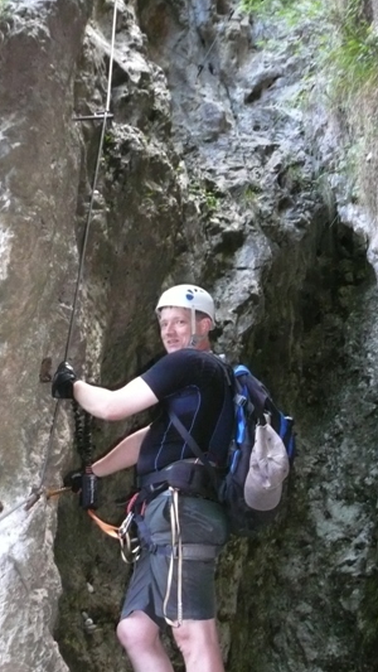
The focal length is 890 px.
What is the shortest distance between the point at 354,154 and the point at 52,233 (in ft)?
6.77

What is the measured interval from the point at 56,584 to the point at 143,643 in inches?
19.8

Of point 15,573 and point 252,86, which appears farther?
point 252,86

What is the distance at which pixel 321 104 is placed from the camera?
6568mm

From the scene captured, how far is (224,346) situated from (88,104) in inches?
92.1

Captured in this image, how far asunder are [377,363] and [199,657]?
492 cm

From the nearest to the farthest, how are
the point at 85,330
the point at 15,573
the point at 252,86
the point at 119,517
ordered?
1. the point at 15,573
2. the point at 85,330
3. the point at 119,517
4. the point at 252,86

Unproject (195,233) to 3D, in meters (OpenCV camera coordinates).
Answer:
(0.05, -0.79, 6.92)

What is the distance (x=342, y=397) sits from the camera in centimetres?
845

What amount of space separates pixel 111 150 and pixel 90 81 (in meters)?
0.44

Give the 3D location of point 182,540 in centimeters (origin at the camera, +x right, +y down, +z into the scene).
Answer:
(-3, 95, 412)

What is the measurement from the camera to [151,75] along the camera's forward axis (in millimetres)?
6411

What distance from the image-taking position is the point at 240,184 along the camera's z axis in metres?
7.87

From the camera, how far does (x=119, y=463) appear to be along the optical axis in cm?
475

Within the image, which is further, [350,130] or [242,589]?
[242,589]

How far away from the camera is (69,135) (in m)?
4.99

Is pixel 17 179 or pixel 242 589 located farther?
pixel 242 589

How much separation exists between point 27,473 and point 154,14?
542 centimetres

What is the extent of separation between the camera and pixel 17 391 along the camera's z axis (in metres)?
4.52

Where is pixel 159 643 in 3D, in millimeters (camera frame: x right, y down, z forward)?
(-143, 1482, 4226)

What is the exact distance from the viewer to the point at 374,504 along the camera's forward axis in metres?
7.82

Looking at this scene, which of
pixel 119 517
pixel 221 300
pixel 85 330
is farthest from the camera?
pixel 221 300

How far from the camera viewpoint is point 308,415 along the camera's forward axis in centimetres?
845
